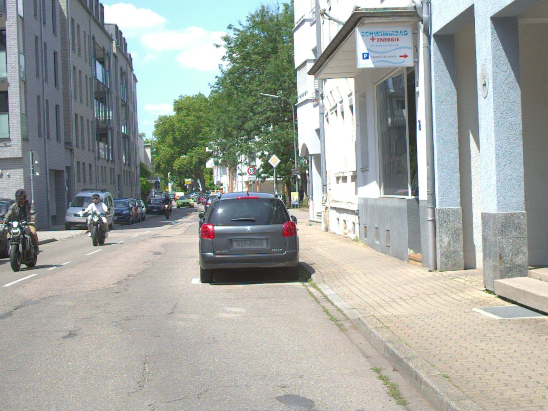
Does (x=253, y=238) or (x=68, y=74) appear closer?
(x=253, y=238)

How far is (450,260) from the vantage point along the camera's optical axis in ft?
59.2

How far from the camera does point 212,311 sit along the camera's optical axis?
15.5 metres

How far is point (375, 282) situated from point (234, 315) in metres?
4.06

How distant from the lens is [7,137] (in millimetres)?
52148

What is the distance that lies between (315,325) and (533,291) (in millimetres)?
2491

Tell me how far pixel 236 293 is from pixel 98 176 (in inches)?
2293

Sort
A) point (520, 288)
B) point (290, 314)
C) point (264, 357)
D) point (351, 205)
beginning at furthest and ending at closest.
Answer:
point (351, 205) → point (290, 314) → point (520, 288) → point (264, 357)

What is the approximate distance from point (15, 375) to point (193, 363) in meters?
1.66

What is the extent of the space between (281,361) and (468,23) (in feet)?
23.9

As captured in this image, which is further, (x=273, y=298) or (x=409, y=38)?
(x=409, y=38)

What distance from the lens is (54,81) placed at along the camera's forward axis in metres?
58.7

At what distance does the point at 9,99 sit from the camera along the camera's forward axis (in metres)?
58.6

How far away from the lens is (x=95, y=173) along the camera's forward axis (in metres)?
74.7

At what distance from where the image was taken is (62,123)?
61.3 m

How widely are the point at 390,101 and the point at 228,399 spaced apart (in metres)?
16.2

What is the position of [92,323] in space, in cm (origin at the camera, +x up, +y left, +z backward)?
(-139, 216, -1393)

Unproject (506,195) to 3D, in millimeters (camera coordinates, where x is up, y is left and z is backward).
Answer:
(120, -2811, -14176)

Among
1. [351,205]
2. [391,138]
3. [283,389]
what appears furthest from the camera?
[351,205]

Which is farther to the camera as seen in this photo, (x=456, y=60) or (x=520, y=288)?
(x=456, y=60)

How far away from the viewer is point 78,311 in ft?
51.0

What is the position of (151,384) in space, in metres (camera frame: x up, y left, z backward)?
(-1.44, 0.99, -9.48)

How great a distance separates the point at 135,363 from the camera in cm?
1073
